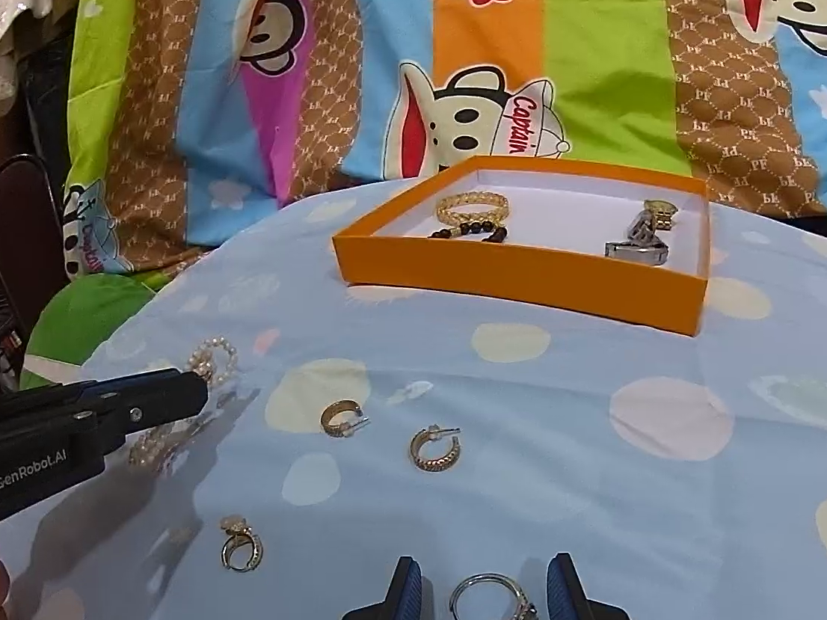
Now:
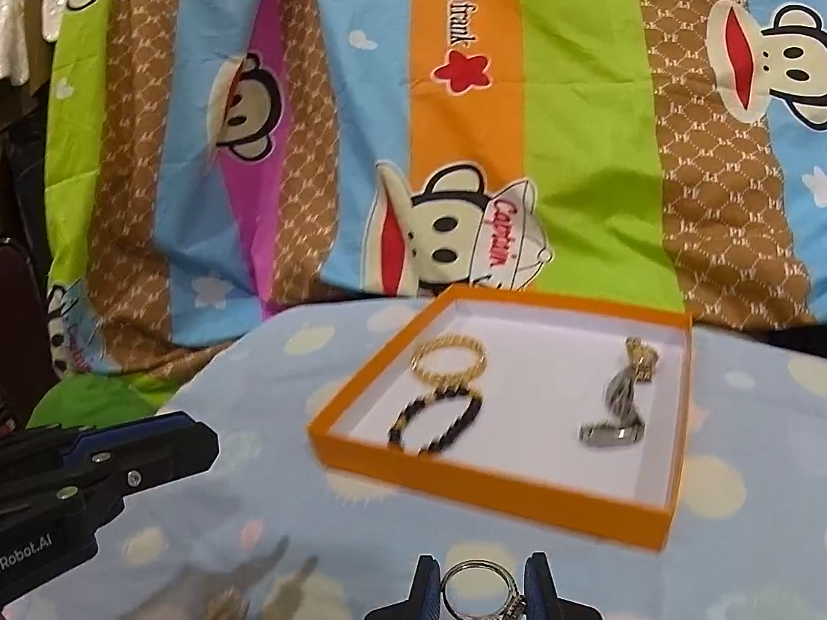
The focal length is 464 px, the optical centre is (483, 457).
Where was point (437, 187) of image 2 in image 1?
[458, 84]
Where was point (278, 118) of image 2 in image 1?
[301, 35]
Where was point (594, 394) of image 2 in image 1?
[617, 231]
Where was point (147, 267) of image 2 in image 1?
[165, 171]
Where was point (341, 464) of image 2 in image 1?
[364, 279]
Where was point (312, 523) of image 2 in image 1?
[331, 323]
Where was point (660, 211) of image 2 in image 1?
[674, 110]
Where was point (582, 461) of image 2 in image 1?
hidden
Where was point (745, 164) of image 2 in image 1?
[754, 75]
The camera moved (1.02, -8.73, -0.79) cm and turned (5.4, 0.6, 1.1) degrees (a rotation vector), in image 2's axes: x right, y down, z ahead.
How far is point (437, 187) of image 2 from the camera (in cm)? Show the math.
Same point in image 1: (458, 84)
Lens distortion: too large to triangulate
Depth ≈ 44.8 cm
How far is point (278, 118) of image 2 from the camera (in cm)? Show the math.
Same point in image 1: (301, 35)
Lens distortion: too large to triangulate
Depth ≈ 50.6 cm
